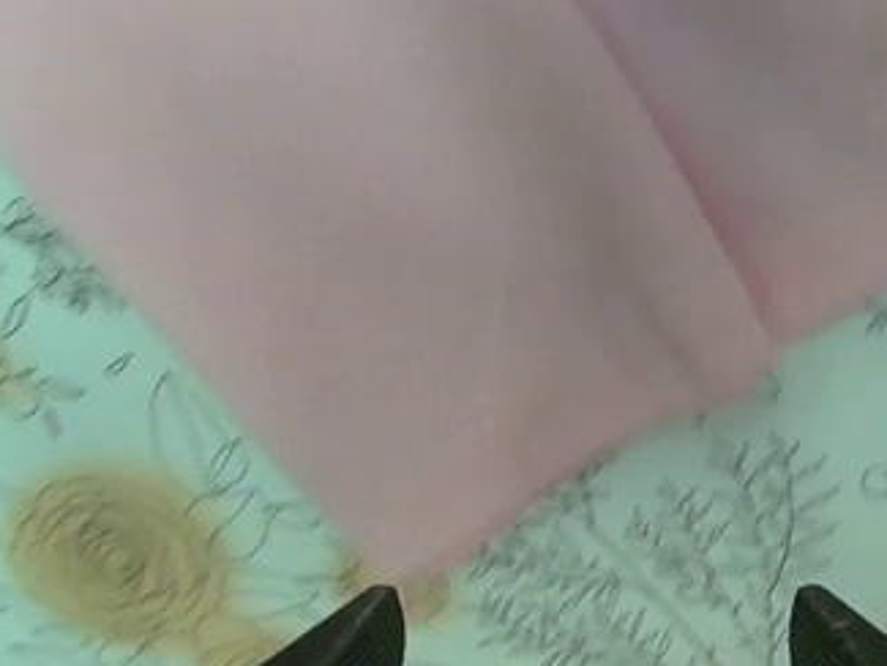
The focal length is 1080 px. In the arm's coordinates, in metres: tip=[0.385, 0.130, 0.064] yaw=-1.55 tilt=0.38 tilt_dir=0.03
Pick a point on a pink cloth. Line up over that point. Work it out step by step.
Pink cloth: pixel (478, 124)
Where the gripper would land: (599, 434)
Offset right in the image ≈ -0.020 m
Offset up in the image ≈ 0.055 m
Image right, in the arm's axes = (cos(yaw), sin(yaw)) = (cos(-1.55), sin(-1.55)) = (0.021, -1.000)
Image up, in the arm's axes = (-sin(yaw), cos(yaw)) = (1.000, 0.021)
Move = offset right × image right + offset up × image up = -0.020 × (0.021, -1.000) + 0.055 × (1.000, 0.021) = (0.055, 0.021) m
Goal = tip + move = (0.385, 0.130) + (0.055, 0.021) = (0.440, 0.151) m
Length of the move = √(0.055² + 0.021²) = 0.059 m
Lined up before the move (within 0.02 m)? 0.059 ≥ 0.02, so no
